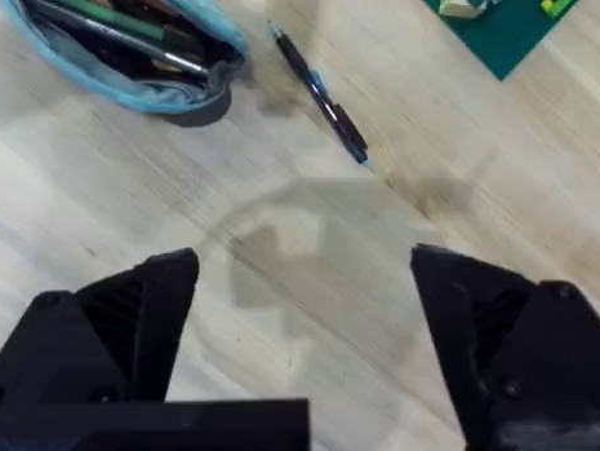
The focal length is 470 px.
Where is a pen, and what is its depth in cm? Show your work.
Position in the image: (321, 94)
Edge pixels: (271, 25), (367, 160)
Span in pixels = √((367 - 271)² + (160 - 25)²) = 166 px
True span ≈ 14.1 cm
Depth = focal length · true span / span in pixels = 470 · 14.1 / 166 = 39.9 cm
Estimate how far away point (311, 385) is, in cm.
43.6
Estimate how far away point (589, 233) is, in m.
0.437
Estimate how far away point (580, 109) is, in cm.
42.6
